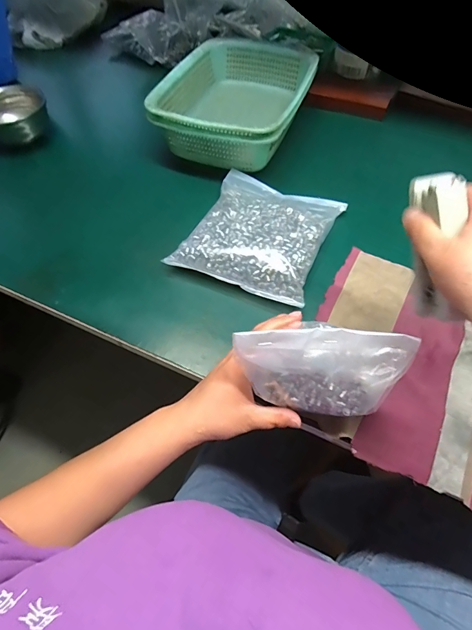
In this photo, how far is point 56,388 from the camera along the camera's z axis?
3.866 feet

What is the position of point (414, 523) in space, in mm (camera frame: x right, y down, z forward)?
(252, 293, 511)

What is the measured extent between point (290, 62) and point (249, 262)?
0.445m

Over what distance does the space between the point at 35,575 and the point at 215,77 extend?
75.9 cm

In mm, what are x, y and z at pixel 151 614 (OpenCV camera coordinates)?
(-46, 163, 197)

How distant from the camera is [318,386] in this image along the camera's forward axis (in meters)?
0.335

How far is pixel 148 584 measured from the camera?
8.41 inches

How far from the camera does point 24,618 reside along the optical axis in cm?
18.9

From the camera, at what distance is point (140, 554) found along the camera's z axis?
0.237 m

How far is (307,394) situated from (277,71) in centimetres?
61.2

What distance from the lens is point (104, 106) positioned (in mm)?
889

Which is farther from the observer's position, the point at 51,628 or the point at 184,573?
the point at 184,573

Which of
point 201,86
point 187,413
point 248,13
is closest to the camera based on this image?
point 187,413

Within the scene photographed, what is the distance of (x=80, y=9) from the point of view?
821 mm

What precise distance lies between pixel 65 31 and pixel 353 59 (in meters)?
0.623

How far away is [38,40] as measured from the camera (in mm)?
764

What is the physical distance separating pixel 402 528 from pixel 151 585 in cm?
44.6

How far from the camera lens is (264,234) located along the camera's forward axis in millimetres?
464

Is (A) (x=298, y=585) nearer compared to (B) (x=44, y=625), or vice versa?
(B) (x=44, y=625)

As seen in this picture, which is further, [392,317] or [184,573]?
[392,317]

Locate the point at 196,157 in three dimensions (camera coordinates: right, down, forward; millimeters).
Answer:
(-61, -247, 571)

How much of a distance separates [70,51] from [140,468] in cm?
98.6

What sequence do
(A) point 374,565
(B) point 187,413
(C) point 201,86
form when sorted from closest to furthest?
(B) point 187,413
(A) point 374,565
(C) point 201,86
